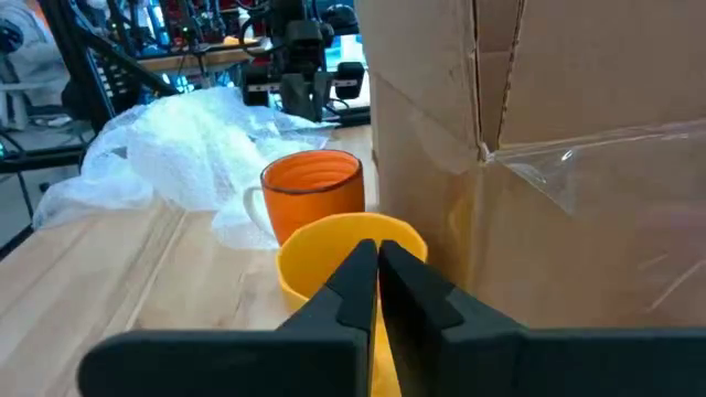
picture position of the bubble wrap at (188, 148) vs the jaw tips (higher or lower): higher
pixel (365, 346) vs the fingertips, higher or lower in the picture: lower
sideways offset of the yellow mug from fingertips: left by 3.1 cm
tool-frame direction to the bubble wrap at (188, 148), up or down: down
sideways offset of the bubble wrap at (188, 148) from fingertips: left by 22.9 cm
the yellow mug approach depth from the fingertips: 12.1 cm
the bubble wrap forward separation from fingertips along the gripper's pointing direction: 36.7 cm
